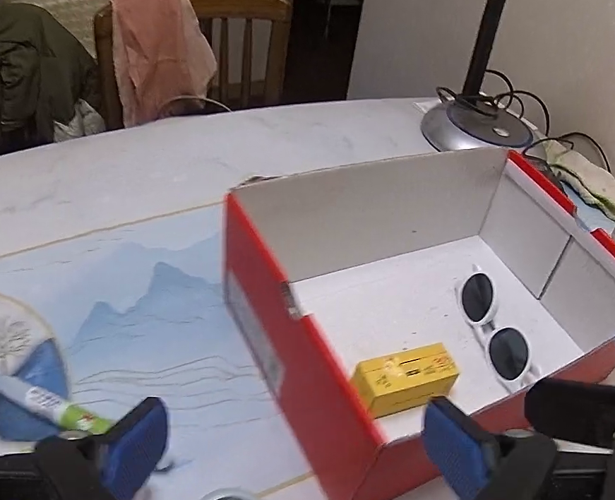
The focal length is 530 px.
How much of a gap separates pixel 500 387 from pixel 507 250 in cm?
16.0

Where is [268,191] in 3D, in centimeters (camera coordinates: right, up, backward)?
(-2.8, 4.2, -37.7)

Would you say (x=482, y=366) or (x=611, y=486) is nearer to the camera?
(x=611, y=486)

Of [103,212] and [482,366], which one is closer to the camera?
[482,366]

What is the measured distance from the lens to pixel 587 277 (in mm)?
412

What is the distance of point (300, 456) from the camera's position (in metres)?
0.334

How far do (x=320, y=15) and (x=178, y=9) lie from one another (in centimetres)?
253.7

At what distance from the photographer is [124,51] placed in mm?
1020

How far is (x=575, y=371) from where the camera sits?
0.956 feet

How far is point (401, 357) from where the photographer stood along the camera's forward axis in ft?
1.198

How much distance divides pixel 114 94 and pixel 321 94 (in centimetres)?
153.0

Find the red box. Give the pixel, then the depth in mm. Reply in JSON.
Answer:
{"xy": [302, 373], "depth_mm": 302}

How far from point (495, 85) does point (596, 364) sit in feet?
2.335

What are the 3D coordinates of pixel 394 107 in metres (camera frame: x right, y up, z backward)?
(0.126, 0.208, -0.748)

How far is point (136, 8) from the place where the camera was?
3.234 feet

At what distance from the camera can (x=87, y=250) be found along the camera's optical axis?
0.454m

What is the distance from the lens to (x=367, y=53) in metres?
1.219

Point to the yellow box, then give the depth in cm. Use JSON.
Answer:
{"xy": [405, 378], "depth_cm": 35.1}

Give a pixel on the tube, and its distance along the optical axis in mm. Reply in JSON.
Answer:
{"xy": [48, 405], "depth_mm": 315}

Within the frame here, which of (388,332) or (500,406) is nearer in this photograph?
(500,406)
